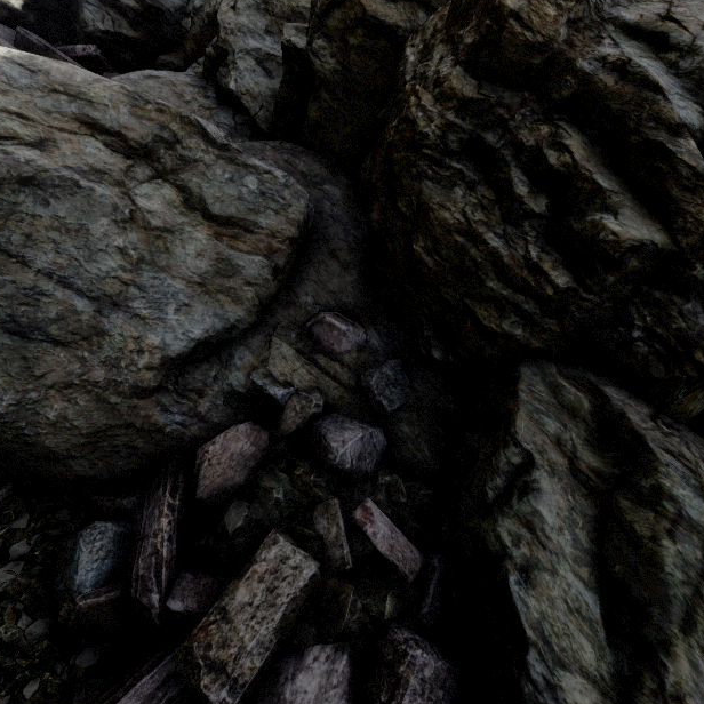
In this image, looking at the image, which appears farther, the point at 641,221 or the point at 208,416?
the point at 208,416

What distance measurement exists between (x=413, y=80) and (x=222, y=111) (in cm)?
460

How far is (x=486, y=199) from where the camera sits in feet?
11.1

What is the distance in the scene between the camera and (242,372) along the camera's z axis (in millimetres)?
3814

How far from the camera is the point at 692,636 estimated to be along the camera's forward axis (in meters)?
1.94

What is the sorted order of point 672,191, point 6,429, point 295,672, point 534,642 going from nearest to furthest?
point 534,642 < point 295,672 < point 672,191 < point 6,429

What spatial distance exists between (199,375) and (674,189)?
14.3ft

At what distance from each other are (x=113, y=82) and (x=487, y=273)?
3.88 metres

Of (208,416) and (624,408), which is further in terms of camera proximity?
(208,416)

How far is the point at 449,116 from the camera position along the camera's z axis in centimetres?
324

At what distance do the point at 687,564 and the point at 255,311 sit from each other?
12.9ft

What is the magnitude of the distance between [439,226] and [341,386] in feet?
6.22

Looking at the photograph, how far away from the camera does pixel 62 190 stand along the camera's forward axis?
3083 millimetres

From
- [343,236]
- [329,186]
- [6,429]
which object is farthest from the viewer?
[329,186]

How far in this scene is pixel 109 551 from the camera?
290 centimetres

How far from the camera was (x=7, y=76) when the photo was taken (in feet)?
9.94

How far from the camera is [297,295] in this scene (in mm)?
4404

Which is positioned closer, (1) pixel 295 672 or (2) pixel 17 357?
(1) pixel 295 672

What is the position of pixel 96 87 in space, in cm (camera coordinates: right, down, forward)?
(-233, -241, 331)

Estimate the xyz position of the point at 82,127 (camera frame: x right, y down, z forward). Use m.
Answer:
(-2.41, -2.01, 3.25)

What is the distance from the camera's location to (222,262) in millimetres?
3820

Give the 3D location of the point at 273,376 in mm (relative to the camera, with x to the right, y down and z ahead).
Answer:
(-821, 256, 3835)

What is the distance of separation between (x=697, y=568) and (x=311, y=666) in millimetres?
2520
